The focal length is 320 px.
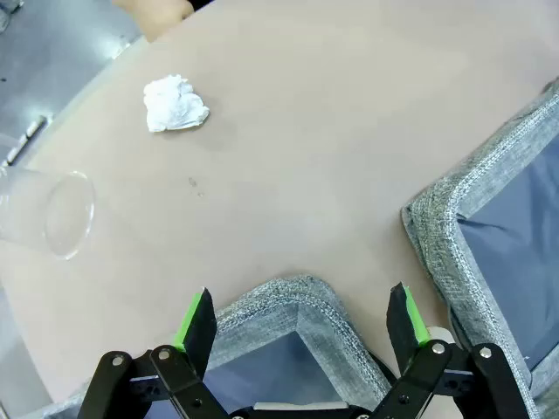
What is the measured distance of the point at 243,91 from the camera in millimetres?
264

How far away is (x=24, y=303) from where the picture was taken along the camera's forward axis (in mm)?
288

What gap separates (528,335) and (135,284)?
1.154ft

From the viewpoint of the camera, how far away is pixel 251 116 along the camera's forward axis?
10.23 inches

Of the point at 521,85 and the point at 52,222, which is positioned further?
the point at 52,222

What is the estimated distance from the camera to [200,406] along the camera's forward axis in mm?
74

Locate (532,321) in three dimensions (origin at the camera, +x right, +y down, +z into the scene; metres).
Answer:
(0.211, 0.091, 0.196)

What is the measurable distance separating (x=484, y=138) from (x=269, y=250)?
20.5 cm

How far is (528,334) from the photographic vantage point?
0.20 metres

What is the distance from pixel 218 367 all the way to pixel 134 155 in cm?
20.6

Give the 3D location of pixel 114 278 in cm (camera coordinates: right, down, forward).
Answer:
(-16.0, 6.1, 26.7)

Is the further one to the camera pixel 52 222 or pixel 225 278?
pixel 52 222

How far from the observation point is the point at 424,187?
23.0 cm

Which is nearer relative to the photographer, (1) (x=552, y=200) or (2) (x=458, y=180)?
(2) (x=458, y=180)

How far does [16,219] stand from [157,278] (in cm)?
24.2

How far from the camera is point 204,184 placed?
26.0cm

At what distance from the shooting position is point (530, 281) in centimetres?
20.1

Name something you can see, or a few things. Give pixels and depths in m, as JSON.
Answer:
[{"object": "paper wad", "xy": [175, 105], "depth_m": 0.246}, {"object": "cup", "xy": [55, 214], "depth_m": 0.288}]
